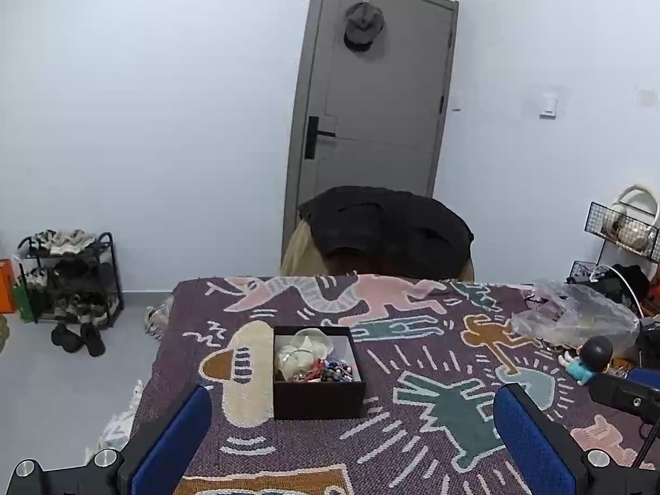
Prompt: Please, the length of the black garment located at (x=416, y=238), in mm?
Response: 482 mm

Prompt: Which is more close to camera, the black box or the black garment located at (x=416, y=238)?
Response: the black box

